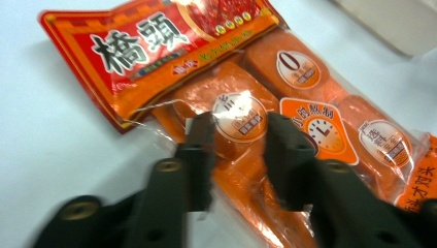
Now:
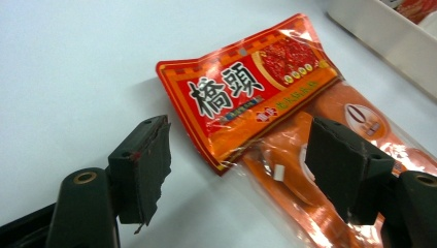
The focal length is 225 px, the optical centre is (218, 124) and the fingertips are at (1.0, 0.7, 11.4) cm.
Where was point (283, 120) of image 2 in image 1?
[203, 71]
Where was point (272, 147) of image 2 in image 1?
[184, 99]
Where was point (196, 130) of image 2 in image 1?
[97, 88]
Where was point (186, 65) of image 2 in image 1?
[89, 17]
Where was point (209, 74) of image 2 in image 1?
[122, 27]
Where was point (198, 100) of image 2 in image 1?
[105, 56]
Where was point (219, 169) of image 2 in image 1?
[122, 127]
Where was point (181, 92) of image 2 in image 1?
[80, 46]
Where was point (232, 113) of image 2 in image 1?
[147, 68]
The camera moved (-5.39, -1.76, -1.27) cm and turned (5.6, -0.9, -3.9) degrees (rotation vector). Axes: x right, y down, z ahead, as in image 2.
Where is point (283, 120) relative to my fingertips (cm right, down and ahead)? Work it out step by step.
In image 1: (203, 71)
Lens distortion: small
With the camera's turn undone = (203, 71) rotated by (-5.6, 0.9, 3.9) degrees = (210, 93)
Parallax in x = 210 - 283 = -73 px
Pixels from centre = 210 - 218 = -8 px
Depth = (focal length × move right - pixels from centre × move ahead) / parallax = (225 × (-5.39) - (-8) × (-1.27)) / (-73) = (-1212.75 - 10.16) / (-73) = -1222.91 / (-73) = 16.8 cm
Right of the camera = (x - centre x) × depth / focal length = (283 - 218) × 16.8 / 225 = 4.9 cm
Down from the camera = (y - centre y) × depth / focal length = (120 - 124) × 16.8 / 225 = -0.3 cm
From the fingertips = (right, down, depth) - fingertips = (4.9, -0.3, 16.8) - (1.0, 0.7, 11.4) = (3.9, -1.0, 5.4) cm
Between the fingers? no
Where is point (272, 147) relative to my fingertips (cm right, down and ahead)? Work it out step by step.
In image 1: (184, 99)
Lens distortion: small
With the camera's turn undone = (184, 99) rotated by (-5.6, 0.9, 3.9) degrees = (189, 119)
Parallax in x = 189 - 272 = -83 px
Pixels from centre = 189 - 218 = -29 px
Depth = (focal length × move right - pixels from centre × move ahead) / parallax = (225 × (-5.39) - (-29) × (-1.27)) / (-83) = (-1212.75 - 36.83) / (-83) = -1249.58 / (-83) = 15.1 cm
Right of the camera = (x - centre x) × depth / focal length = (272 - 218) × 15.1 / 225 = 3.6 cm
Down from the camera = (y - centre y) × depth / focal length = (147 - 124) × 15.1 / 225 = 1.5 cm
From the fingertips = (right, down, depth) - fingertips = (3.6, 1.5, 15.1) - (1.0, 0.7, 11.4) = (2.6, 0.8, 3.7) cm
Between the fingers? no
